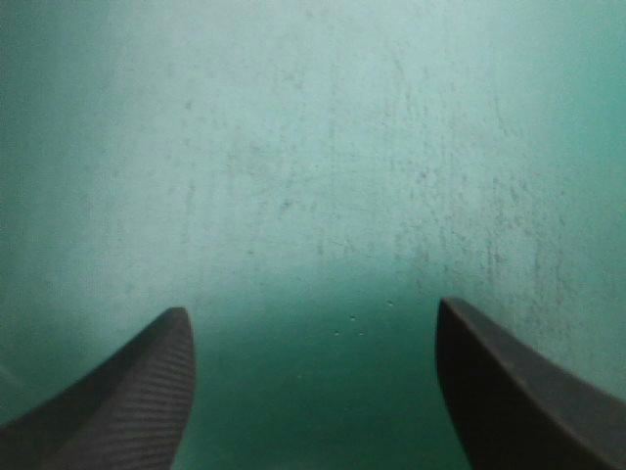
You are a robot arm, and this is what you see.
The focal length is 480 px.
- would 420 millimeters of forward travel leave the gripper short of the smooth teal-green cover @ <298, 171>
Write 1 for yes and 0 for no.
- 0
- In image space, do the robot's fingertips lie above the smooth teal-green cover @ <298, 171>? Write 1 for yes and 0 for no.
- 0
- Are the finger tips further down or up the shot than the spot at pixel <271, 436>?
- up
